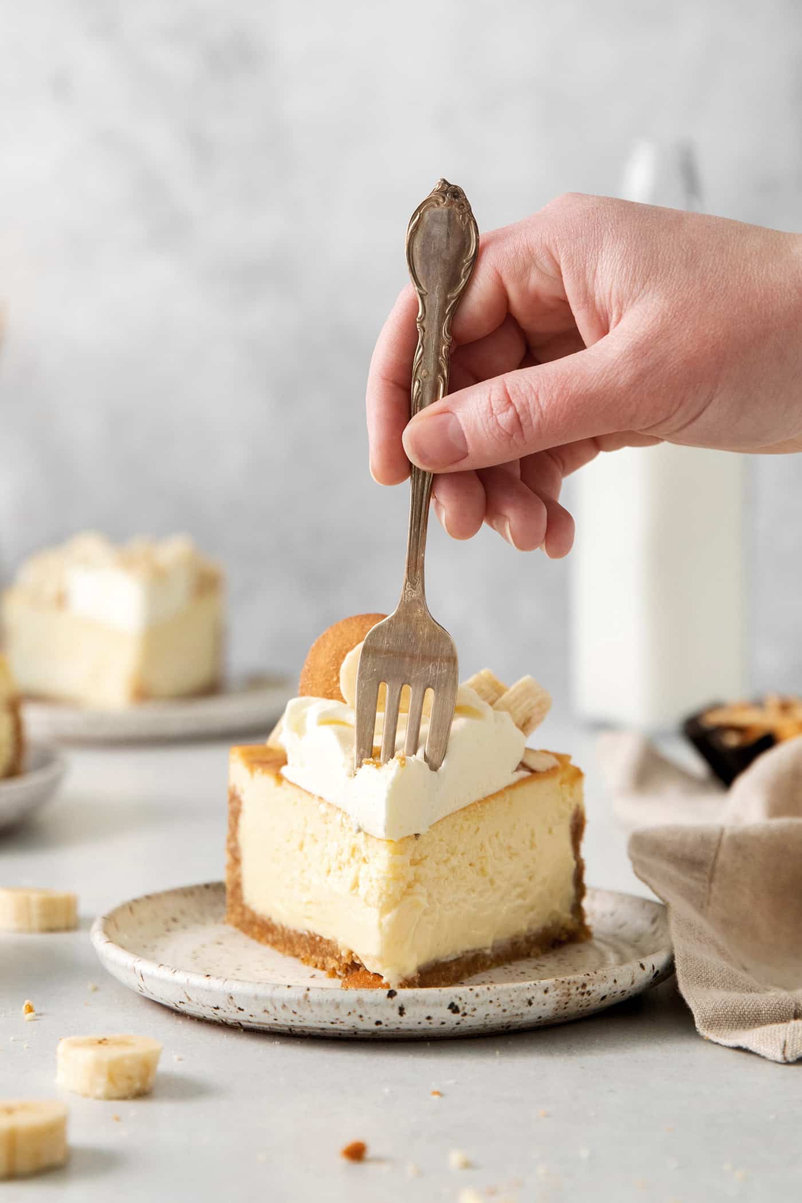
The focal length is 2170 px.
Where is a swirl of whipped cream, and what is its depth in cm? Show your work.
Location: (403, 775)
Edges: (287, 763), (516, 767)
Apparent size = sqrt((516 - 287)**2 + (767 - 763)**2) = 229 px
Actual size ~ 6.0 cm
Depth = focal length * actual size / apparent size = 2170 * 6.0 / 229 = 56.9 cm
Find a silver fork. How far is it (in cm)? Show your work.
Location: (411, 617)
Edges: (392, 757), (445, 179)
Apparent size = sqrt((445 - 392)**2 + (757 - 179)**2) = 580 px
Actual size ~ 15.5 cm
Depth = focal length * actual size / apparent size = 2170 * 15.5 / 580 = 58.0 cm
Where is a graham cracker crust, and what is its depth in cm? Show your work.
Location: (349, 959)
Edges: (226, 901), (587, 937)
Apparent size = sqrt((587 - 226)**2 + (937 - 901)**2) = 363 px
Actual size ~ 9.9 cm
Depth = focal length * actual size / apparent size = 2170 * 9.9 / 363 = 59.2 cm
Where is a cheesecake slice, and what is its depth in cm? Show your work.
Location: (407, 842)
Edges: (230, 842), (580, 842)
Apparent size = 580 - 230 = 350 px
Actual size ~ 9.4 cm
Depth = focal length * actual size / apparent size = 2170 * 9.4 / 350 = 58.3 cm
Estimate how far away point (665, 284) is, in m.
0.56
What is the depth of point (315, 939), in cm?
58.2
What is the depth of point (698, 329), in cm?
55.8
